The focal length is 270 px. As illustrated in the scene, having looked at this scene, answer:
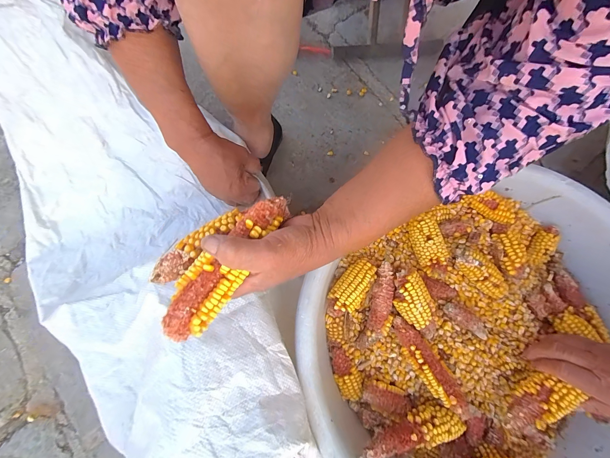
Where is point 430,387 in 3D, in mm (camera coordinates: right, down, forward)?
(163, 205, 351)

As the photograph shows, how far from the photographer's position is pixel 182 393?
9.89 inches

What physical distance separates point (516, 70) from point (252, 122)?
0.318 meters

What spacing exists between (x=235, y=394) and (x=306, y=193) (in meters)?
0.363

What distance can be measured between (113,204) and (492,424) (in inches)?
26.12

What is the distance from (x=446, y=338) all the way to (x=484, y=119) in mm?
301

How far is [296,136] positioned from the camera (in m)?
0.566

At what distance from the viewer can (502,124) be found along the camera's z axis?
0.203 metres

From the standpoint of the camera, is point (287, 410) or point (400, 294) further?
point (400, 294)

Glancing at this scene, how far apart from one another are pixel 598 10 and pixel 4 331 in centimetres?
80.7

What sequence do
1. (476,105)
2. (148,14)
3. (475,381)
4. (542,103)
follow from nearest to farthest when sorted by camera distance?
(542,103) → (476,105) → (148,14) → (475,381)

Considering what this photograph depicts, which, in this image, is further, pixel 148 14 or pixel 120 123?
pixel 120 123

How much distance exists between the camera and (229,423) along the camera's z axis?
259 mm

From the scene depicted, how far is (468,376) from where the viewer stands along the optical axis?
14.87 inches

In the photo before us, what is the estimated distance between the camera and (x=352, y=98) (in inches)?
23.01

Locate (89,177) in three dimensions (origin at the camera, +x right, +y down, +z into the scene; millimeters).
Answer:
(-349, -83, 436)

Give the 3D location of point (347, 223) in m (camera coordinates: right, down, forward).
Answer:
(0.037, -0.005, 0.238)

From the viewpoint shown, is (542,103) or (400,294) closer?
(542,103)

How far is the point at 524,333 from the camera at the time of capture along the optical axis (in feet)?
1.289

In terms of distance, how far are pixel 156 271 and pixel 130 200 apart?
0.844 feet

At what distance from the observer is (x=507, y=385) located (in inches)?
14.93

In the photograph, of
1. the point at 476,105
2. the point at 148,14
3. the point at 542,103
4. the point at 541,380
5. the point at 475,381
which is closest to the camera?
the point at 542,103

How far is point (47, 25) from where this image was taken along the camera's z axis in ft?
1.177
